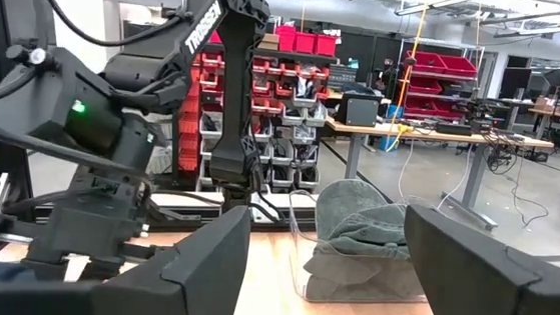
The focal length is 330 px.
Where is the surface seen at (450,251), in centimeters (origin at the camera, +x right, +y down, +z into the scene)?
(4.1, 2.3, 7.5)

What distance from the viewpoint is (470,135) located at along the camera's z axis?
2340 mm

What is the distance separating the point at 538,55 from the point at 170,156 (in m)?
5.677

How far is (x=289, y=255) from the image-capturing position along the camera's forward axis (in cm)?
55.6

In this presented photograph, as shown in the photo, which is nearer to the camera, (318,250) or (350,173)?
(318,250)

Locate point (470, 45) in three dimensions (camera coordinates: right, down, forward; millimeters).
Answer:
(3004, -1769, 4931)

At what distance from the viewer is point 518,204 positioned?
10.169 feet

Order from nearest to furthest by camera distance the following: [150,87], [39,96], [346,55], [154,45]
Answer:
[39,96] → [150,87] → [154,45] → [346,55]

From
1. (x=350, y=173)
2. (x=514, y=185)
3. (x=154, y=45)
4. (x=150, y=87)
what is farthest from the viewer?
(x=514, y=185)

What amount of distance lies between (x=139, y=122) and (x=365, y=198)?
1.196ft

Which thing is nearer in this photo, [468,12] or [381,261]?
[381,261]

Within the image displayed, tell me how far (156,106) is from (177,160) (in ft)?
7.596

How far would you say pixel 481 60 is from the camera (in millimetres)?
4917

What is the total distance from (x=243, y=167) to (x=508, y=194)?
3748mm

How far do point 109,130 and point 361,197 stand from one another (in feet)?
1.263

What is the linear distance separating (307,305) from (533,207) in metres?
3.612

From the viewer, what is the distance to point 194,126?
8.051 feet

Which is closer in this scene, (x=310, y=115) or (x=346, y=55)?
(x=310, y=115)

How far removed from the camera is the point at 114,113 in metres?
0.295

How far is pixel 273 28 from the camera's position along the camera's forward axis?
6.846 ft

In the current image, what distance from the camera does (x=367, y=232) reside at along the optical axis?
412mm

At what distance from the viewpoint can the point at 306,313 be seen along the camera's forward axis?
1.404 ft

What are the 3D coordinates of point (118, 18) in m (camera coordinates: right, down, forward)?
(-2.395, -2.073, 4.898)
